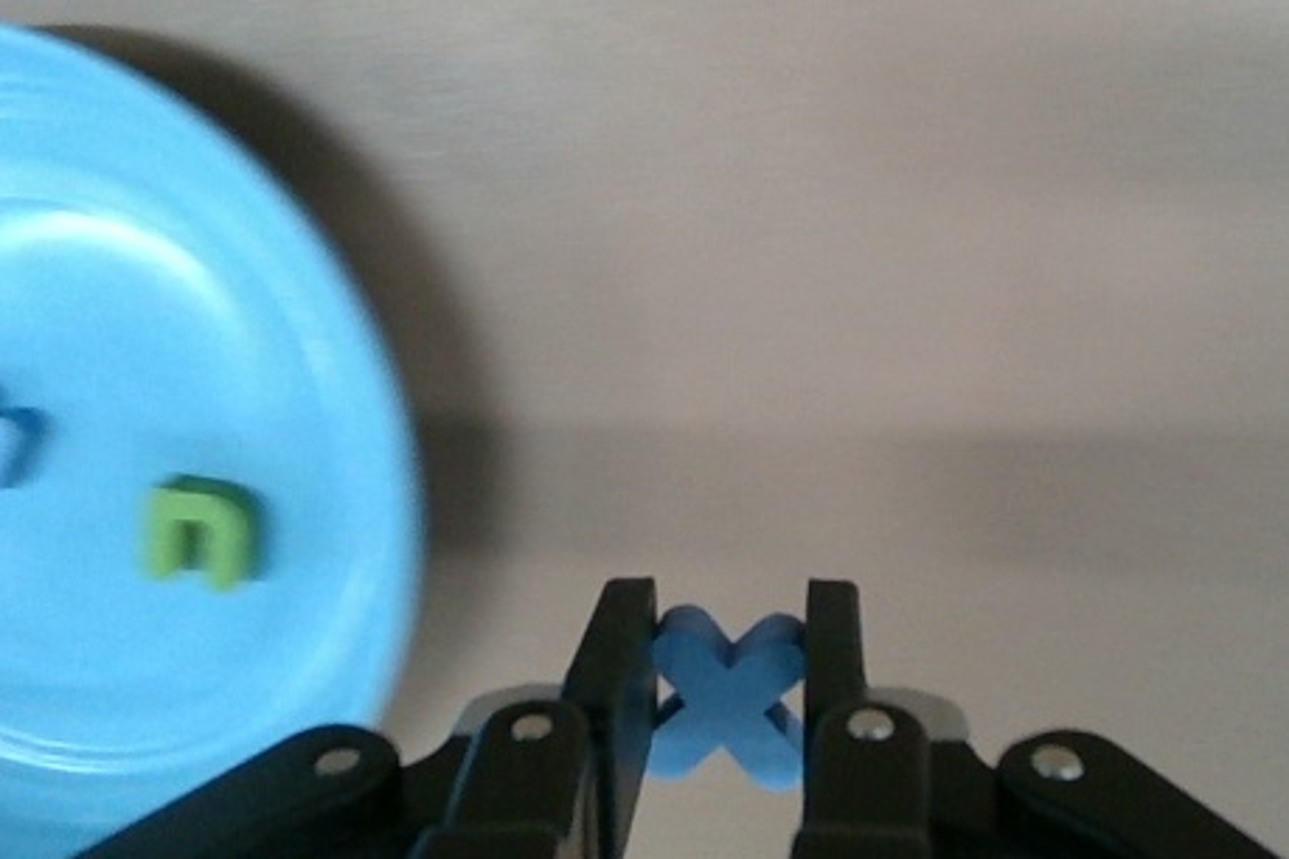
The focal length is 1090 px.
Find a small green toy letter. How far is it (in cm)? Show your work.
Pixel: (203, 520)
Opposite edges: (150, 529), (256, 537)
Size in the image = √((256 - 150)² + (537 - 529)²) = 106 px
Real size ≈ 2.4 cm
Depth = focal length · real size / size in the image = 1090 · 2.4 / 106 = 24.7 cm
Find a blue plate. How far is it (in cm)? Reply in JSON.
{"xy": [96, 259], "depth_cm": 24.4}
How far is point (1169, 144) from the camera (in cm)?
22.2
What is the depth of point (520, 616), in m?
0.253
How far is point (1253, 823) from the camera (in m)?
0.246
